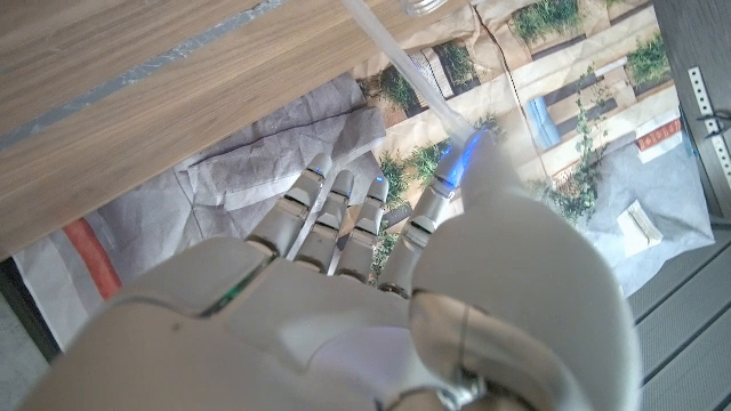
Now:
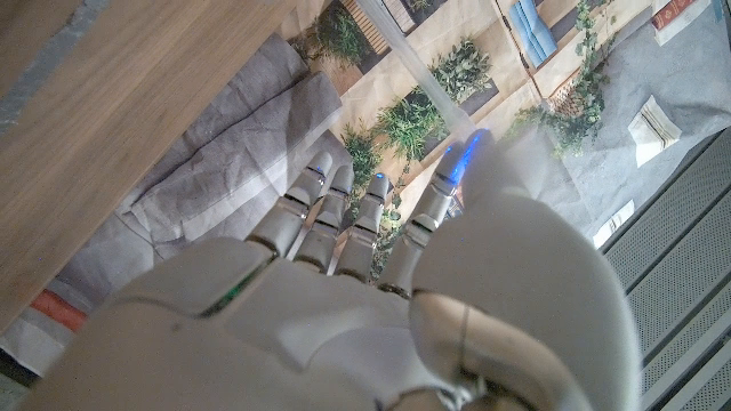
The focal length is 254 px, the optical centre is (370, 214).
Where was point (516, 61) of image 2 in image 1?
[528, 141]
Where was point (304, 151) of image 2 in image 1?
[345, 164]
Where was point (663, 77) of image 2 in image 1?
[646, 187]
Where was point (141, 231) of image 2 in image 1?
[188, 190]
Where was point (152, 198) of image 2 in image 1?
[209, 165]
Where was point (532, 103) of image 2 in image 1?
[538, 177]
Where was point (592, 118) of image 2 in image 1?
[587, 202]
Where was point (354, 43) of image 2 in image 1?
[405, 94]
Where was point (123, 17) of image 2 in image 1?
[278, 18]
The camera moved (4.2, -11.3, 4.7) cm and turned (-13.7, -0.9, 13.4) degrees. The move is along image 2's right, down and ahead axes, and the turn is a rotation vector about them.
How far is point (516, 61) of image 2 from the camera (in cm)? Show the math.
Same point in image 1: (528, 141)
Lens distortion: small, but non-square pixels can throw off triangulation
Depth by eye ~ 50.2 cm
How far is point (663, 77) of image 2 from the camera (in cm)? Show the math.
Same point in image 1: (646, 187)
Lens distortion: small, but non-square pixels can throw off triangulation
Depth by eye ~ 59.5 cm
